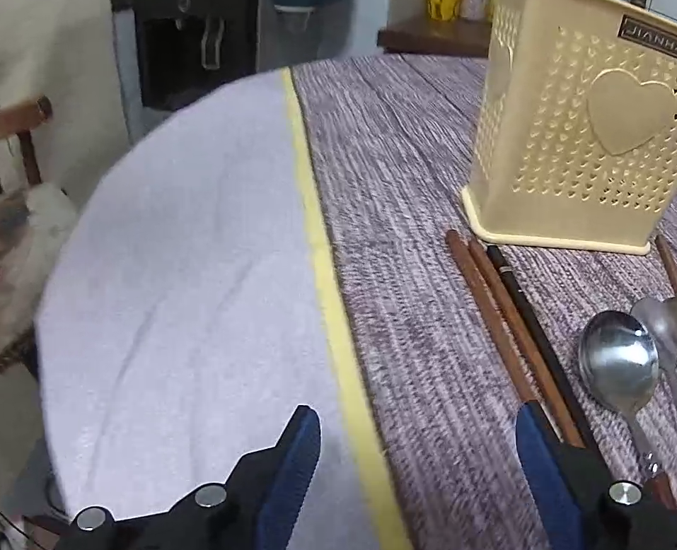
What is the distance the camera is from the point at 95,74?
738mm

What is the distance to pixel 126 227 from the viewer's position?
0.256 m

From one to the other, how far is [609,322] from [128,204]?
29.8cm

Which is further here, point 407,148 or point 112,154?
point 112,154

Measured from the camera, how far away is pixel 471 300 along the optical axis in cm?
20.8

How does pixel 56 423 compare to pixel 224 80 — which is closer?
pixel 56 423

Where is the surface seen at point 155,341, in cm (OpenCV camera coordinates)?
(-8.6, 3.0, 18.9)

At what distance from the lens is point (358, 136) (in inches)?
13.72

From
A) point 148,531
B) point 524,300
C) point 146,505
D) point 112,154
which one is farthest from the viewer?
point 112,154

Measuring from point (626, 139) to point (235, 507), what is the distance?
0.786ft

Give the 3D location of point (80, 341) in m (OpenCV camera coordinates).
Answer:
(-0.132, 0.030, 0.189)

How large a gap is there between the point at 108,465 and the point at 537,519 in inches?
6.49

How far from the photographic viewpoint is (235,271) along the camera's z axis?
22.4 centimetres

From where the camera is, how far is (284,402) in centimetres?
16.7

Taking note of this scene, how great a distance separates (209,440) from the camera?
15.4cm

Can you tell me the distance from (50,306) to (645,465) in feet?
1.011

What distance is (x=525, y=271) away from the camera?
8.90 inches

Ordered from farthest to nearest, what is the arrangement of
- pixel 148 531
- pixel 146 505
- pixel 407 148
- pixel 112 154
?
pixel 112 154 → pixel 407 148 → pixel 146 505 → pixel 148 531

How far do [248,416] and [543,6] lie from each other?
21.4cm

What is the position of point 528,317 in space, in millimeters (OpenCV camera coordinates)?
(91, 20, 195)

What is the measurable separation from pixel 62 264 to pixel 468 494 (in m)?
0.256

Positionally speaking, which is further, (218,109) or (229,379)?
(218,109)

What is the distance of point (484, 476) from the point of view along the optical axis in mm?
140
